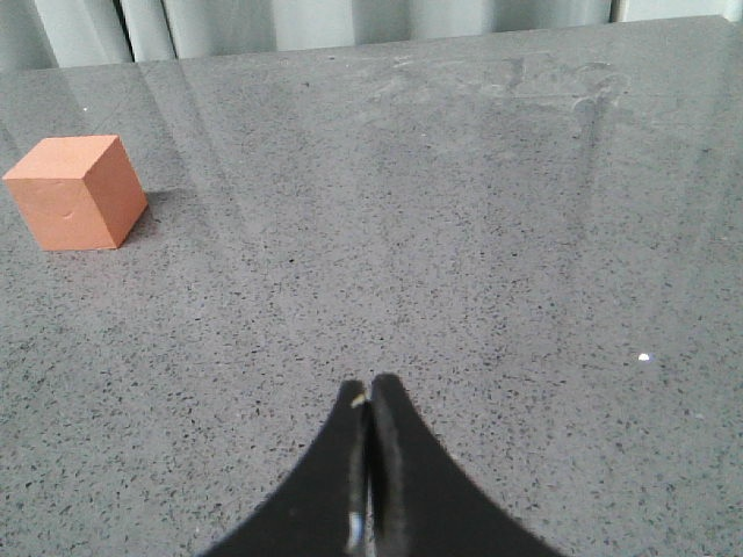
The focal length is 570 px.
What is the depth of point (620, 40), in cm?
63.4
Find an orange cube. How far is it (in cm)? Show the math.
Pixel: (76, 190)
Opposite edges: (52, 138), (102, 248)
Apparent span = √((102 − 52)² + (248 − 138)²) = 121 px
Real span ≈ 9.0 cm
Depth = focal length × real span ÷ apparent span = 570 × 9.0 ÷ 121 = 42.4 cm
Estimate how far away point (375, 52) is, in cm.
67.8
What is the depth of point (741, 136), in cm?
45.7
